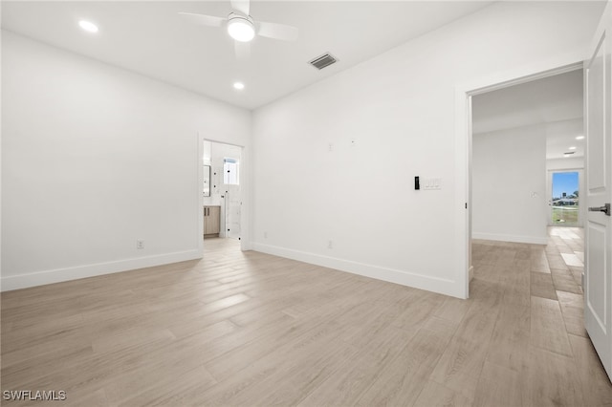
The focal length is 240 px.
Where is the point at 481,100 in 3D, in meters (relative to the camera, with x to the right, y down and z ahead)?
(3.25, -1.90, 4.40)

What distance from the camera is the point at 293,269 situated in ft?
11.6

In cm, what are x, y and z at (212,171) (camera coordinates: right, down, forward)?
(-278, -96, 710)

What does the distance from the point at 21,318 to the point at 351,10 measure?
4.15 metres

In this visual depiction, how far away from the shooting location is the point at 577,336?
5.71 ft

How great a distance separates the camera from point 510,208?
6027mm

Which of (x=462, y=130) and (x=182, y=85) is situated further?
(x=182, y=85)

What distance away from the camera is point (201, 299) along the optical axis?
243cm

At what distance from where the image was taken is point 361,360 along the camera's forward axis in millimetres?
1485

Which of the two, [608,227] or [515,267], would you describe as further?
[515,267]

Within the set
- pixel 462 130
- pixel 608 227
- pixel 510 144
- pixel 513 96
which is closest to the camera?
pixel 608 227

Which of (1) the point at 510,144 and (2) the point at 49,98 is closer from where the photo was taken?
(2) the point at 49,98

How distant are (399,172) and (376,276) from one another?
1.37m

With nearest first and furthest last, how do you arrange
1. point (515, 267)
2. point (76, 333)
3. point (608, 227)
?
point (608, 227), point (76, 333), point (515, 267)

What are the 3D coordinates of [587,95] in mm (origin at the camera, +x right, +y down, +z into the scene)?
(2119, -817, 1789)

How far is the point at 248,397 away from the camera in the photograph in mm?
1188

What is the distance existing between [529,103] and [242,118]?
5618 mm

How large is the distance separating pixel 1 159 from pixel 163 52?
2202 mm

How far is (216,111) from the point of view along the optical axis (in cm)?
455

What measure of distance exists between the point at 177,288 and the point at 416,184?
3.03 metres

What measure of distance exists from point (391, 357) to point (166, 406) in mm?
1266

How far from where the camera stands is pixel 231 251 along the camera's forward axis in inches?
191

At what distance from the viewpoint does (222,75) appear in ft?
12.2
